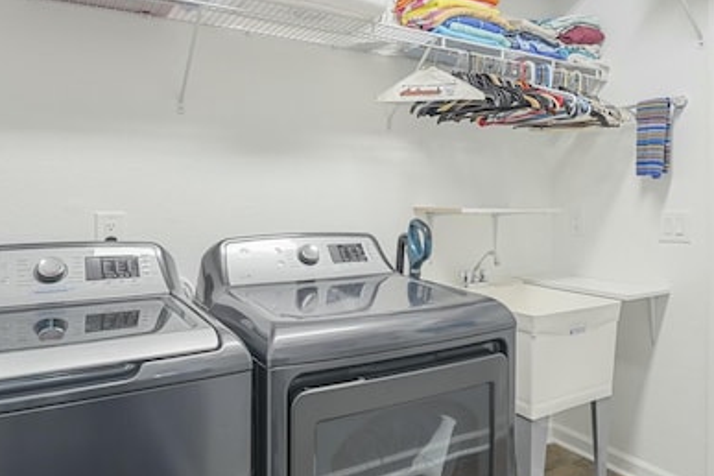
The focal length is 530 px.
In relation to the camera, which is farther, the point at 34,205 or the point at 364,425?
the point at 34,205

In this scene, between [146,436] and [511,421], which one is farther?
[511,421]

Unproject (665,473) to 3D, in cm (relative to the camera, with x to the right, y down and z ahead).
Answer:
(131, 100, 229)

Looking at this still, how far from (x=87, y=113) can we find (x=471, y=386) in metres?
1.37

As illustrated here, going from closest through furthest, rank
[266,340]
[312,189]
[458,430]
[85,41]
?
[266,340], [458,430], [85,41], [312,189]

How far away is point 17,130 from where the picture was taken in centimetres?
154

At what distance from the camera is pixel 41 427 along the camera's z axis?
0.82 meters

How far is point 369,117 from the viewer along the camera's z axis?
216 cm

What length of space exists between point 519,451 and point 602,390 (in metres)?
0.44

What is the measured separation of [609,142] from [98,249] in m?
2.22

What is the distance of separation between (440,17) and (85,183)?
133 centimetres

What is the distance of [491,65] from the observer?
2177mm

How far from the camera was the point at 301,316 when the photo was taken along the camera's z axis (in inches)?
46.9

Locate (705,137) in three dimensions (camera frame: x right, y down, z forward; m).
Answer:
(1.40, -0.41, 2.08)

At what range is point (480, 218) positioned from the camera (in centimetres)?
249

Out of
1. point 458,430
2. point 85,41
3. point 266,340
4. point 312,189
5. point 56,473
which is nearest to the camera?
point 56,473

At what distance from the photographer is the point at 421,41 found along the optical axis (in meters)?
1.86

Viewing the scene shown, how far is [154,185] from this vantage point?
5.66 ft

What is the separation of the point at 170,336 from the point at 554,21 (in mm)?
2252

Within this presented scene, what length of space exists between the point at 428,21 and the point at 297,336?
1343mm

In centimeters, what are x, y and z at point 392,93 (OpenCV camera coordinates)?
(12, -51, 181)

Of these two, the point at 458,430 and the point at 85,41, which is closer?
the point at 458,430

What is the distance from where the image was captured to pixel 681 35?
2.16m
